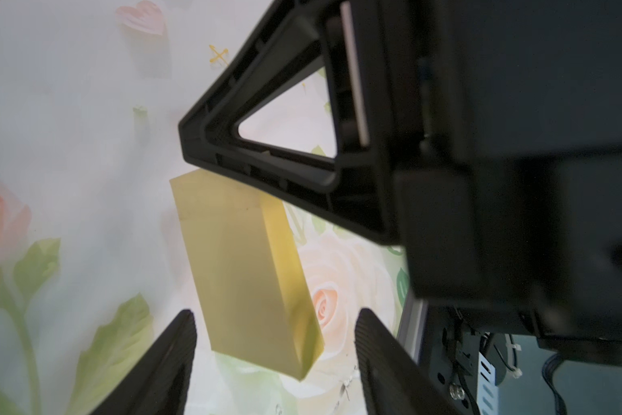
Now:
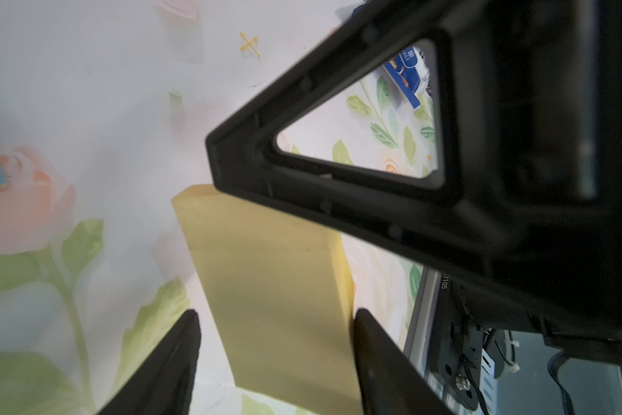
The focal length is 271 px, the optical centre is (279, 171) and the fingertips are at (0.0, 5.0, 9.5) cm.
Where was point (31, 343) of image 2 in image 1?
out of view
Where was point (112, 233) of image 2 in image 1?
[69, 253]
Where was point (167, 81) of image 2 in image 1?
[131, 97]
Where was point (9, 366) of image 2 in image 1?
out of view
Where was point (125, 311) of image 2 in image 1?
[81, 332]
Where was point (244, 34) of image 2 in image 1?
[213, 46]
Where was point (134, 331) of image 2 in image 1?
[91, 353]
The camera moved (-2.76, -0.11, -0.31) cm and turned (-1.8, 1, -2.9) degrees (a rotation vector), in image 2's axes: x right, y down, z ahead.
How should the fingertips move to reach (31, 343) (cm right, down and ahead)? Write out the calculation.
Same point in image 1: out of view, so can't triangulate
Depth by eye: about 12.5 cm
Right of the camera: about -11.4 cm
Down from the camera: about 7.4 cm
Offset = (right, down, depth) - fingertips = (-11.4, 7.4, 12.5) - (0.0, 5.0, 9.5) = (-11.4, 2.4, 3.0) cm
Between the fingers? no
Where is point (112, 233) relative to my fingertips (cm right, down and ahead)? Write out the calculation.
Same point in image 1: (69, 253)
Lens distortion: small
Corrected for the turn = (69, 253) rotated by (1.8, -1, 2.9) degrees = (59, 234)
Shift in x = 59 - 112 = -53 px
Pixels from centre = 59 - 279 = -220 px
Depth = (focal length * move right - pixels from centre * move ahead) / shift = (271 * (-2.76) - (-220) * (-0.31)) / (-53) = (-747.96 - 68.2) / (-53) = -816.16 / (-53) = 15.4 cm
Right of the camera: about -9.5 cm
Down from the camera: about 3.3 cm
Offset = (right, down, depth) - fingertips = (-9.5, 3.3, 15.4) - (0.0, 5.0, 9.5) = (-9.5, -1.7, 5.9) cm
Between the fingers? no
